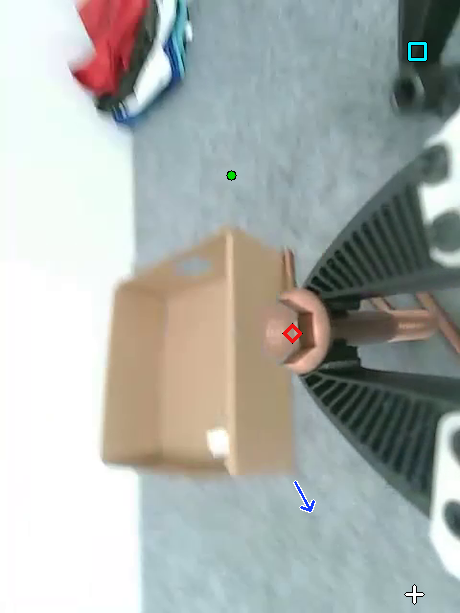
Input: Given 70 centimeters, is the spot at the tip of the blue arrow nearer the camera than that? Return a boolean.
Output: true
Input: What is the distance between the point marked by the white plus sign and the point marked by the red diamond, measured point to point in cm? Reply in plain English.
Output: I'd say 24.5 centimeters.
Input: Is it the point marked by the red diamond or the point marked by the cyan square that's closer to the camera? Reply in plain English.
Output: Pretty sure it's the point marked by the red diamond.
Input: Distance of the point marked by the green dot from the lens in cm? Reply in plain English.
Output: Depth: 48.2 centimeters.
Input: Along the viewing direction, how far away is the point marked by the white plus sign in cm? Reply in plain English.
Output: About 25.9 centimeters from the camera.
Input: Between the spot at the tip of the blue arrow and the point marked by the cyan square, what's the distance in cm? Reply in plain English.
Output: They're about 29.4 centimeters apart.
